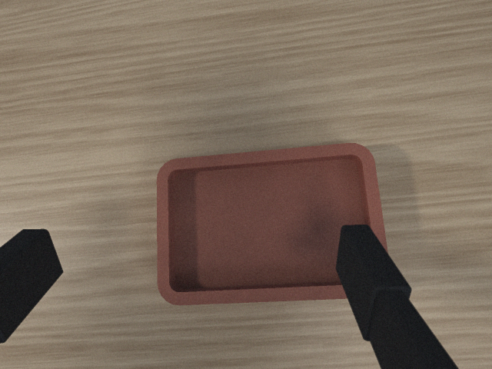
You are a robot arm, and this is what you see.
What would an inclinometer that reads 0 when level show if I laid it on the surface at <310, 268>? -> 0 deg
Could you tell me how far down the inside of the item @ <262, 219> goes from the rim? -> 0.009 m
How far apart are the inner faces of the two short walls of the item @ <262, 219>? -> 0.101 m
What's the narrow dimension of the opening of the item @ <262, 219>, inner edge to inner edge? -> 0.063 m
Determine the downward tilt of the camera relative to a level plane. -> 78 deg
